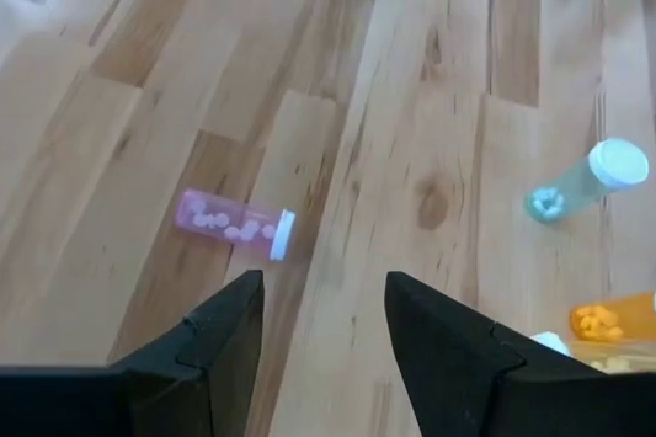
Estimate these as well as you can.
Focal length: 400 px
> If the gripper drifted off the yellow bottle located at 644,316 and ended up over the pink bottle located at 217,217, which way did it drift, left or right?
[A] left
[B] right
[A]
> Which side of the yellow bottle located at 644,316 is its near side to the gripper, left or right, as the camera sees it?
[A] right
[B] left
[B]
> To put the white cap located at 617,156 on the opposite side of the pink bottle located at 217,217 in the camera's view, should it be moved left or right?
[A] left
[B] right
[A]
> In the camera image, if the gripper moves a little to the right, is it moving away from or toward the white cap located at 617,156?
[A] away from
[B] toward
[B]
